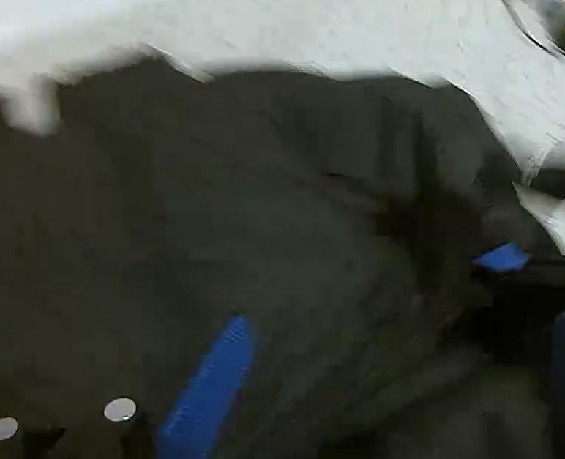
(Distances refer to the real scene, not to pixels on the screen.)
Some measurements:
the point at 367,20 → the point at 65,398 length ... 18.1 in.
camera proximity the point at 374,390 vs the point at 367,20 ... The point at 374,390.
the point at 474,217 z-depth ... 8.9 in.
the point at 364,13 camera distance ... 18.5 in.
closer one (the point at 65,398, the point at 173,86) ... The point at 65,398.
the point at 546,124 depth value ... 16.1 in.
